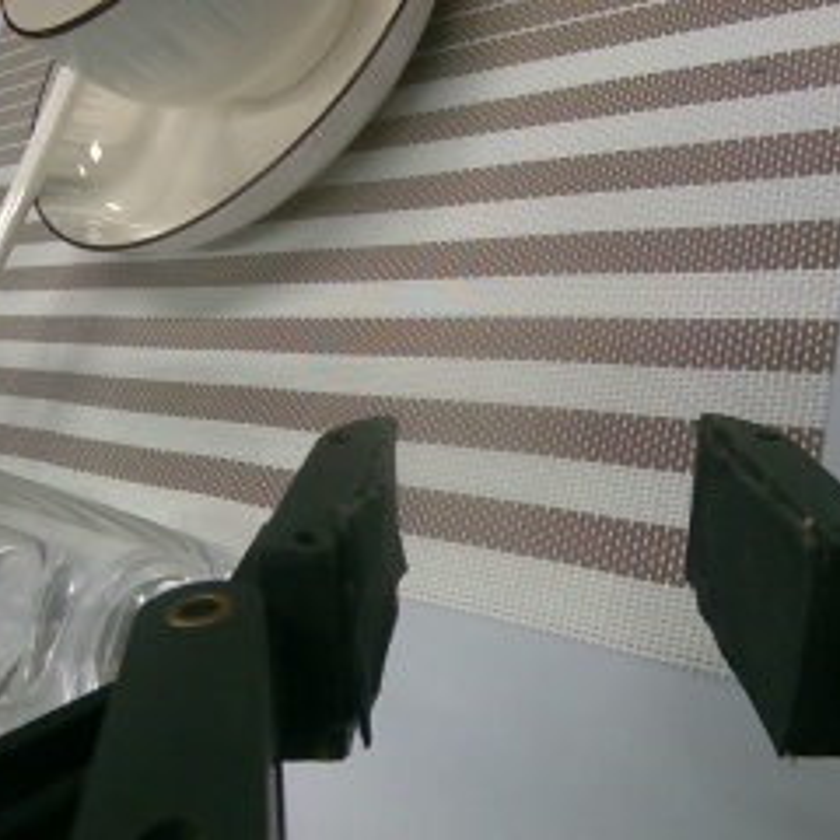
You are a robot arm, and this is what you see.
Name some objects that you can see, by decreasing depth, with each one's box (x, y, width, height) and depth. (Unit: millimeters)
white saucer: [35, 0, 399, 252]; 270 mm
white cup: [4, 0, 346, 105]; 201 mm

